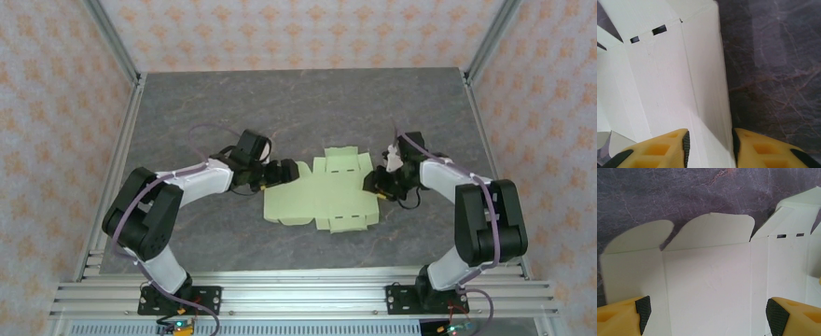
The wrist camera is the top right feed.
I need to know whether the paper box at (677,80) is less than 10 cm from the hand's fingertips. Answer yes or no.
Yes
